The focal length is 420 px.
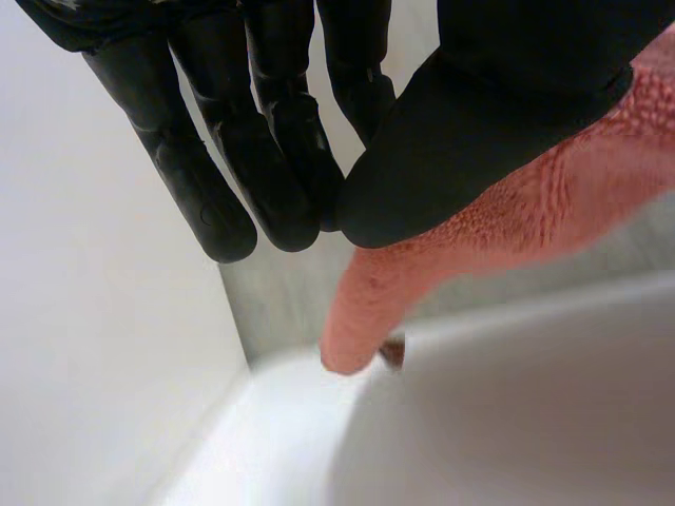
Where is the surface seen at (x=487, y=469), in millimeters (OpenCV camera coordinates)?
(110, 158, 303)

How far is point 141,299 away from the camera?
439mm

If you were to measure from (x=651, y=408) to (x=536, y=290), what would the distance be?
0.965 feet

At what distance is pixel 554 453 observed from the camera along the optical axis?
0.990 feet

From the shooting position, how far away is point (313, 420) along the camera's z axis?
1.408 feet

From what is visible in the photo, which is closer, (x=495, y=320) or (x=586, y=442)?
(x=586, y=442)

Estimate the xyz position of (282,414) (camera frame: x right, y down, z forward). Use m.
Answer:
(-0.062, 0.175, 0.457)

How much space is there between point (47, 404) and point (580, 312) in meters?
0.565

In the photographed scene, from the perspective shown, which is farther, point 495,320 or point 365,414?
point 495,320

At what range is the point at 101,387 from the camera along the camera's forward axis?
0.352 meters

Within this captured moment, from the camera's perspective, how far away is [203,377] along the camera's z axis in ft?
1.654

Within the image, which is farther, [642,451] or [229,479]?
[229,479]

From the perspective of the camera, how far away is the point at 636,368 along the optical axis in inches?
14.76

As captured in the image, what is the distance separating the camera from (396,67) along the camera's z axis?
0.573 m

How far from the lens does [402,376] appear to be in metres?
0.472

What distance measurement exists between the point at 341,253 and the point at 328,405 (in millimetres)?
241

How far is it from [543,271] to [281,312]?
1.300 feet

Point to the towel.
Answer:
(527, 211)

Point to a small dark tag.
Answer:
[392, 351]
